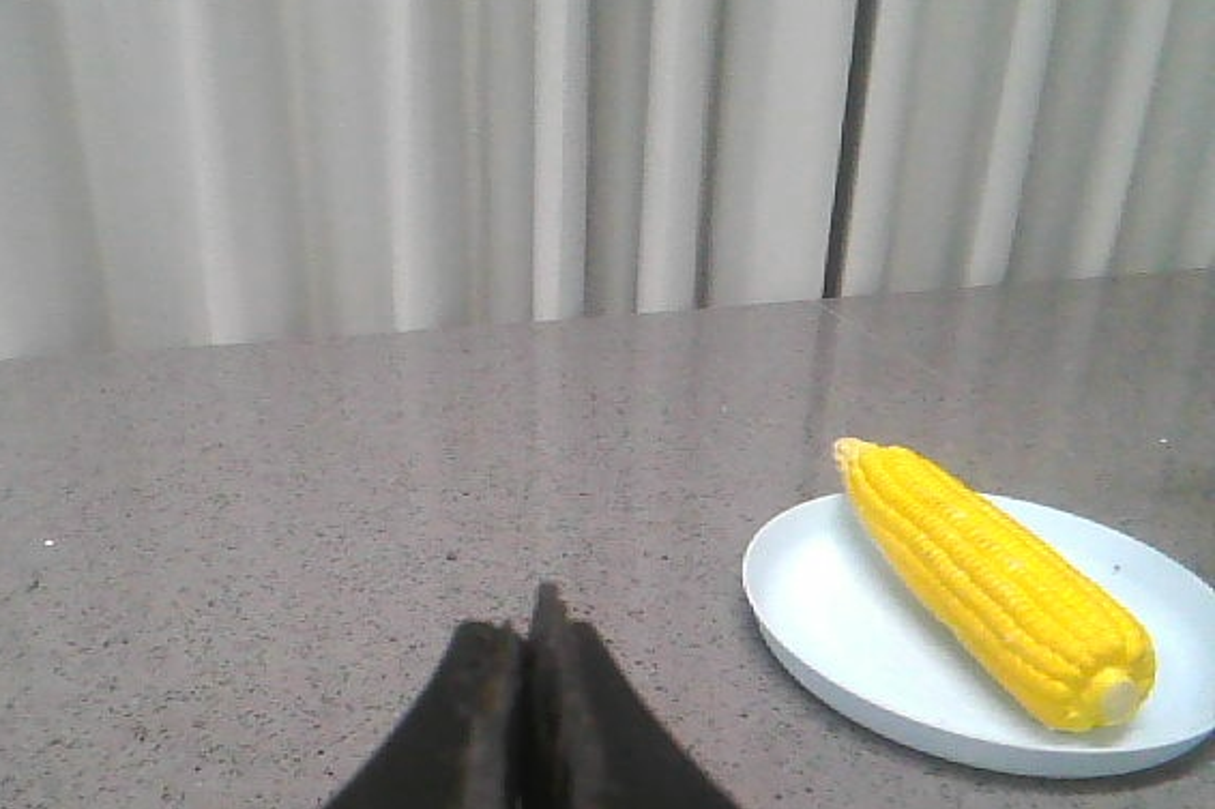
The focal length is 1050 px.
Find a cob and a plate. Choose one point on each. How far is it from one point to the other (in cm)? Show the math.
Cob: pixel (1065, 649), depth ≈ 35.1 cm
Plate: pixel (840, 621), depth ≈ 42.7 cm
Difference across the image ≈ 5.1 cm
Depth difference = 42.7 - 35.1 = 7.6 cm
Distance = √(difference across the image² + depth difference²) = √(5.1² + 7.6²) = 9.2 cm
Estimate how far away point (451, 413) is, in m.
0.636
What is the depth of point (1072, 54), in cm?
84.9
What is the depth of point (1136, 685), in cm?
34.9
